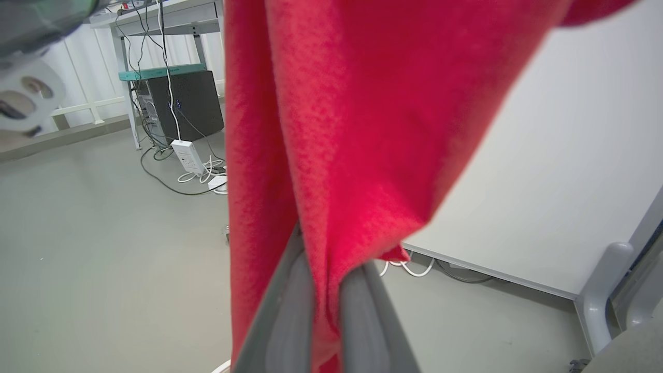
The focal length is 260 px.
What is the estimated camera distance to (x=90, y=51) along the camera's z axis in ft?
6.07

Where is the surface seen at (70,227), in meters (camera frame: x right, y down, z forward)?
(-1.063, 0.172, 1.000)

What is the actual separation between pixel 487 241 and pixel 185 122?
1.84 m

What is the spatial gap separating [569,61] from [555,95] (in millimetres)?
56

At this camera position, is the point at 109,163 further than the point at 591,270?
Yes

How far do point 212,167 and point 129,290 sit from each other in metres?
0.77

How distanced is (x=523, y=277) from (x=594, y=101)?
41.4 cm

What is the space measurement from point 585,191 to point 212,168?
1.44 m

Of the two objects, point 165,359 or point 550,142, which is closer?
point 550,142

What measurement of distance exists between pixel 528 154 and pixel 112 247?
1260 millimetres

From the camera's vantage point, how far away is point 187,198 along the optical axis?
3.764 ft

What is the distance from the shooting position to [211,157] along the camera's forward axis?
1533mm

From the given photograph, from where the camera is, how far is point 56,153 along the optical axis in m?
1.81

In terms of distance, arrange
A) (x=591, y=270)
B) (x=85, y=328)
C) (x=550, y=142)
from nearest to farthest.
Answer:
(x=550, y=142), (x=591, y=270), (x=85, y=328)

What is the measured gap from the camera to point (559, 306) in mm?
611

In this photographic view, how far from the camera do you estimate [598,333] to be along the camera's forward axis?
47.9cm

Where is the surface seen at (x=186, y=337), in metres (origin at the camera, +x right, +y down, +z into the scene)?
(-0.339, 0.362, 0.589)

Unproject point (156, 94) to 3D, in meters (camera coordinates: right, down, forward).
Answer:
(-1.043, -0.553, 1.509)

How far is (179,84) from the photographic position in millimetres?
1574

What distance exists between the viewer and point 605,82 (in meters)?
0.38

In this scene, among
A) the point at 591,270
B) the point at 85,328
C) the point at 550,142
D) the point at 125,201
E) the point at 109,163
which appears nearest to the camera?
the point at 550,142

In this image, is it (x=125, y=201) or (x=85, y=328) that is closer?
(x=85, y=328)

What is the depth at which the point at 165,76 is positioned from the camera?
151.0cm
